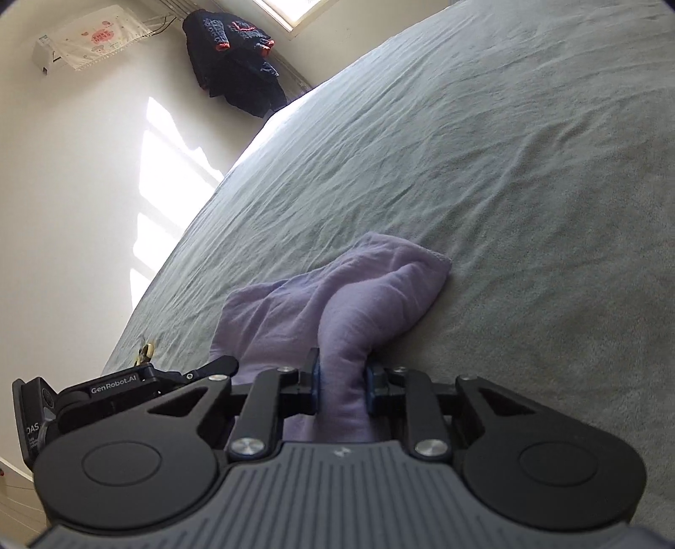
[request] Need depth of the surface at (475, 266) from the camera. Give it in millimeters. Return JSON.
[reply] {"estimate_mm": 182}
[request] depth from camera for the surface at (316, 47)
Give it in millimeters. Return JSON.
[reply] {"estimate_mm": 2003}
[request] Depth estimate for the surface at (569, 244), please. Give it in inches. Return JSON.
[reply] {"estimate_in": 5.6}
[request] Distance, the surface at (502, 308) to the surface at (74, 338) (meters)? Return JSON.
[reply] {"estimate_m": 1.797}
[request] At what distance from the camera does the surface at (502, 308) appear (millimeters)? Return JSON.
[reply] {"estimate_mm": 152}
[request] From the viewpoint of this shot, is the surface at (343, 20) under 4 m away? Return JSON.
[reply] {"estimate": true}
